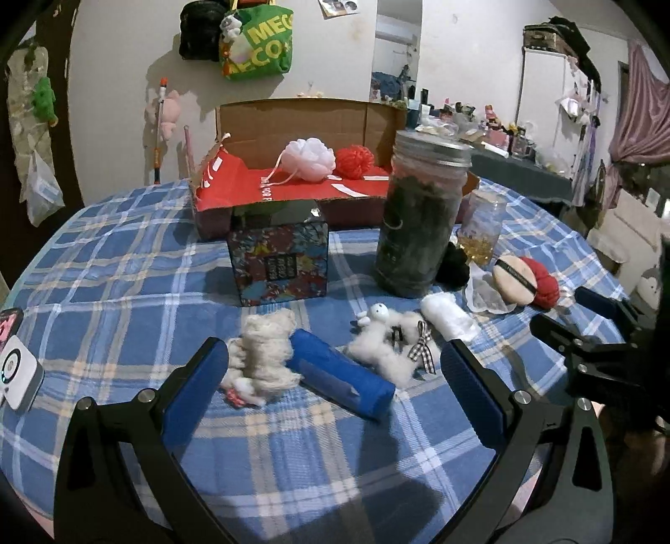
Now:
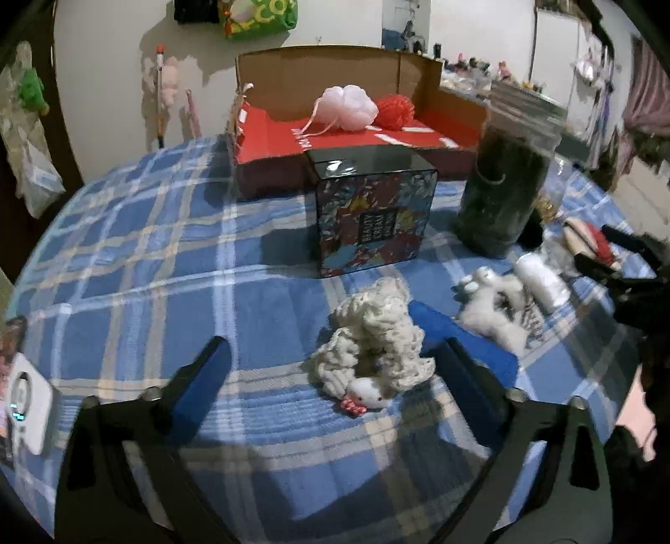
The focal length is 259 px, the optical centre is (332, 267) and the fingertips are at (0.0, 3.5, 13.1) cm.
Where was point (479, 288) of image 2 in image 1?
[370, 322]
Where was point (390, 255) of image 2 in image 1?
[299, 291]
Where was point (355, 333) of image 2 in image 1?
[244, 344]
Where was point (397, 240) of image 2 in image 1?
[301, 280]
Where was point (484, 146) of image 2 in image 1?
[388, 195]
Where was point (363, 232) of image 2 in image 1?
[269, 271]
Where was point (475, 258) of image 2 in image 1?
[382, 297]
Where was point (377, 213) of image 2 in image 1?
[277, 257]
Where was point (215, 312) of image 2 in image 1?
[162, 323]
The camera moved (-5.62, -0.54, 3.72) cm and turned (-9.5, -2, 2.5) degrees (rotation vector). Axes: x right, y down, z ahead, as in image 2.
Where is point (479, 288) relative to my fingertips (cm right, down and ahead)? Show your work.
Match in image 1: (370, 322)
Lens distortion: too large to triangulate
Estimated depth: about 13.9 cm
Right of the camera: about 8.9 cm
Down from the camera: about 1.3 cm
Offset = (right, down, depth) - fingertips = (8.9, 1.3, 13.9) - (0.0, 3.5, 13.1) = (8.9, -2.2, 0.8) cm
Between the fingers? no
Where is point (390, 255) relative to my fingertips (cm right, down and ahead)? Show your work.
Match in image 1: (299, 291)
Lens distortion: small
Without the rotation = (299, 291) rotated by (9.5, 2, -2.5) degrees = (308, 249)
Shift in x = 308 - 390 = -82 px
Pixels from centre = 308 - 332 = -24 px
Depth = (focal length * move right - pixels from centre * move ahead) / shift = (259 * (-5.62) - (-24) * 3.72) / (-82) = (-1455.58 - (-89.28)) / (-82) = -1366.3 / (-82) = 16.7 cm
Right of the camera = (x - centre x) * depth / focal length = (390 - 332) * 16.7 / 259 = 3.7 cm
Down from the camera = (y - centre y) * depth / focal length = (255 - 267) * 16.7 / 259 = -0.8 cm
Offset = (right, down, depth) - fingertips = (3.7, -0.8, 16.7) - (0.0, 3.5, 13.1) = (3.7, -4.3, 3.6) cm
Between the fingers? no
